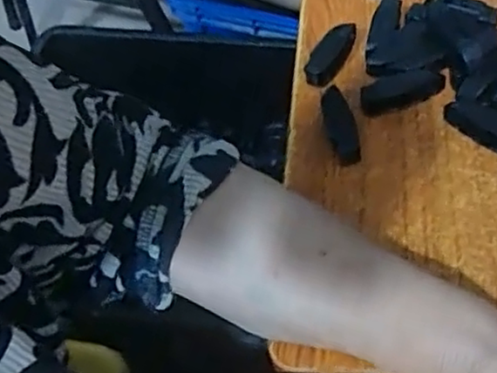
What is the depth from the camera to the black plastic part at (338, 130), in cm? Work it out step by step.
Edge pixels: (327, 87), (352, 164)
Real span across the view ≈ 5.0 cm
Apparent span = √((352 − 327)² + (164 − 87)²) = 81 px
Focal length ≈ 660 px
Distance = focal length × real span ÷ apparent span = 660 × 5.0 ÷ 81 = 40.7 cm
